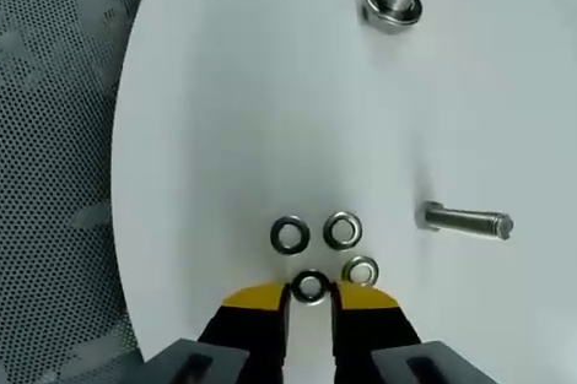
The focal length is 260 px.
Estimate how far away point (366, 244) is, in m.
0.126
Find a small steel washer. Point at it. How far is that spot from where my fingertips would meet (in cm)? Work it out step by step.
Where the fingertips would meet: at (320, 275), depth: about 12.8 cm
Small steel washer: at (286, 221), depth: about 12.6 cm
Ahead = object depth - fingertip depth = 12.6 - 12.8 = -0.2 cm
Right of the fingertips: about -1.7 cm
Down from the fingertips: about -3.0 cm
Straight-line distance = sqrt(ahead^2 + right^2 + down^2) = sqrt((-0.2)^2 + (-1.7)^2 + (-3.0)^2) = 3.5 cm
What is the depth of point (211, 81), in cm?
13.5
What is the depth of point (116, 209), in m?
0.127
